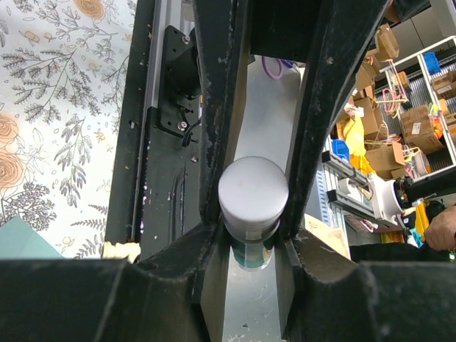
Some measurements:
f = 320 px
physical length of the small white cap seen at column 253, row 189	2.6 cm
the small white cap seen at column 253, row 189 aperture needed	1.8 cm
